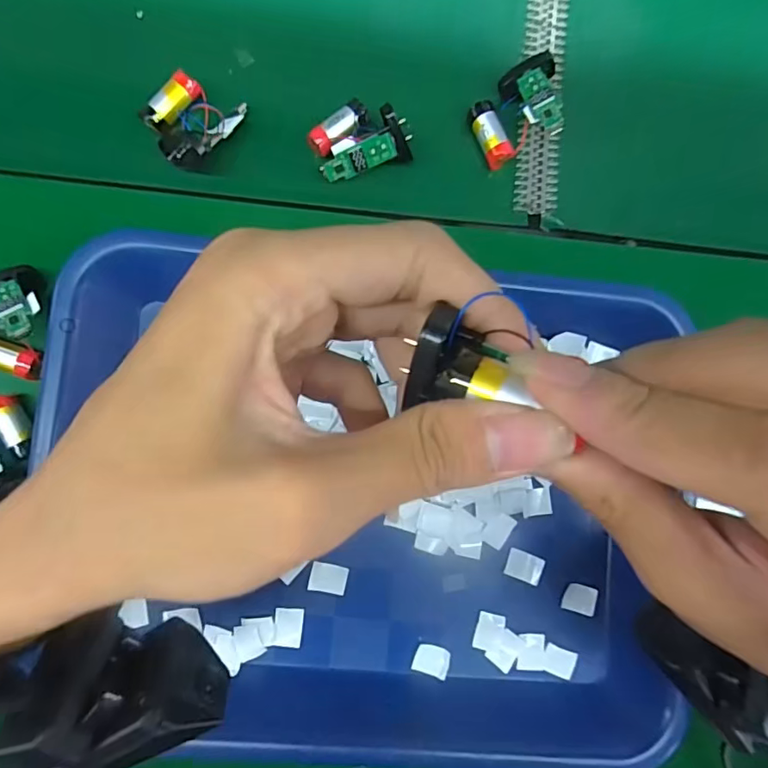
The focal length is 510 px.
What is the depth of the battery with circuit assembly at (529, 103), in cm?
29.6
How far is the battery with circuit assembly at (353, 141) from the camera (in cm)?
28.9
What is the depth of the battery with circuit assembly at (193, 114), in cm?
28.9
